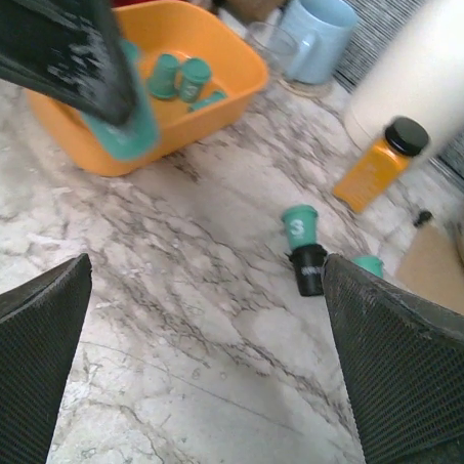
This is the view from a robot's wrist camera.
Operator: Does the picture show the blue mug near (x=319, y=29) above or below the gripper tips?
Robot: above
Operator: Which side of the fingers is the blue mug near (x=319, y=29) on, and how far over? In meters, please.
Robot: right by 0.135
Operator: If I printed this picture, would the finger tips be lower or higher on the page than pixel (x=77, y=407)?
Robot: higher
